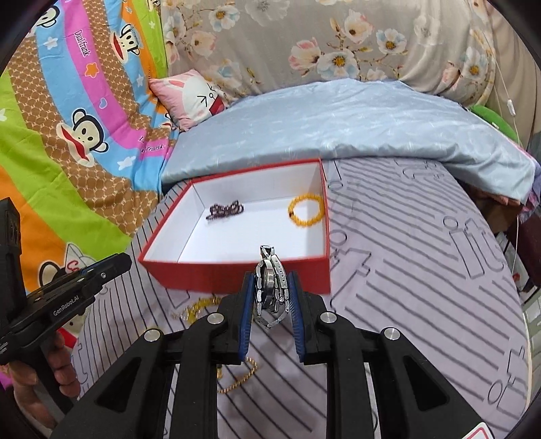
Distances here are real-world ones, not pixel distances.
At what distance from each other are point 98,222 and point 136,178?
0.193 m

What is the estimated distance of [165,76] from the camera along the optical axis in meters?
0.784

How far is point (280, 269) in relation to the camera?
125 mm

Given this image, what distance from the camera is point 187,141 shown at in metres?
0.691

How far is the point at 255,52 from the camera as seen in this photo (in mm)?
815

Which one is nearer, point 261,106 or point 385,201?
point 385,201

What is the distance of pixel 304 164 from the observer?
0.994 ft

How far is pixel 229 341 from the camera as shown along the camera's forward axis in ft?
0.221

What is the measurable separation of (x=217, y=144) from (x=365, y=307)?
1.809 feet

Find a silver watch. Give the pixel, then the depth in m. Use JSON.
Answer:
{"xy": [271, 287], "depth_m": 0.117}

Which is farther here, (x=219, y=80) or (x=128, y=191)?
(x=219, y=80)

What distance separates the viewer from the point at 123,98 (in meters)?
0.542

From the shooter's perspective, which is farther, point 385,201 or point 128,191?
point 128,191

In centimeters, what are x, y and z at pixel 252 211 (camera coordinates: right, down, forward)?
(-3.2, -2.6, 34.6)

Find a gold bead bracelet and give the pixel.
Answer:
[237,375]

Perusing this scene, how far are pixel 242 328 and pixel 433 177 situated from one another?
40.9 centimetres

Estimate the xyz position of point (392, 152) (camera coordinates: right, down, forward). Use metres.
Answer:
(0.249, -0.155, 0.363)

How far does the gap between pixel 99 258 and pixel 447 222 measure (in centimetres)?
62.4

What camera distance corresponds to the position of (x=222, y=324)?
0.073 m

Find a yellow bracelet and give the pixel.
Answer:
(200, 307)
